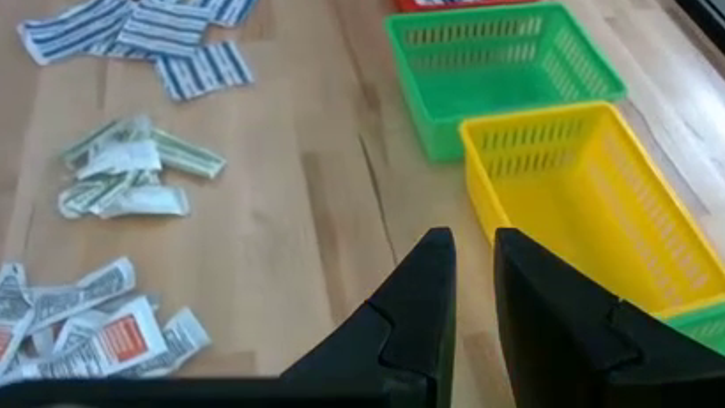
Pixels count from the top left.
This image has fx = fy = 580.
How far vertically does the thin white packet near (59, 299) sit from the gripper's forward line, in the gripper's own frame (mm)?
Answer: down 124
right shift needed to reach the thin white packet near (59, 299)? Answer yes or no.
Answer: No.
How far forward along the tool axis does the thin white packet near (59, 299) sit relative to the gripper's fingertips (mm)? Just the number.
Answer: 165
